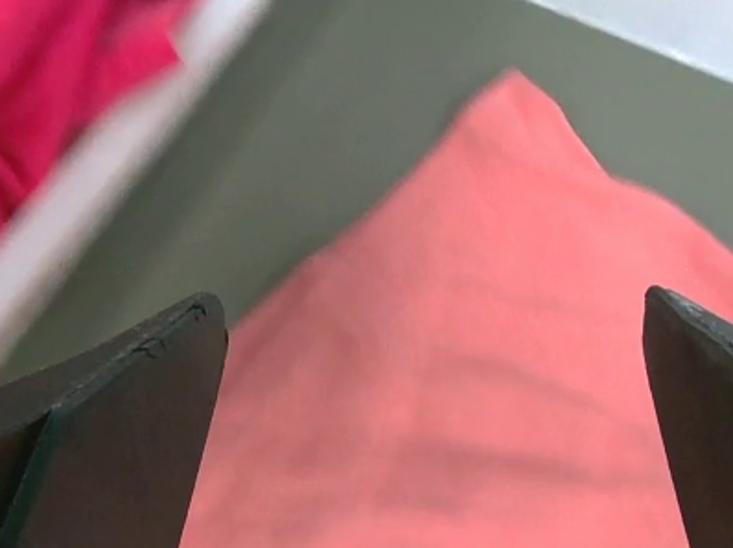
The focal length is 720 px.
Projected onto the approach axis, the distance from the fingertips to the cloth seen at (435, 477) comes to 1.8 centimeters.
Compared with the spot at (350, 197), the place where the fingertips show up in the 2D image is lower.
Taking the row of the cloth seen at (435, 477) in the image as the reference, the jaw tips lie above it.
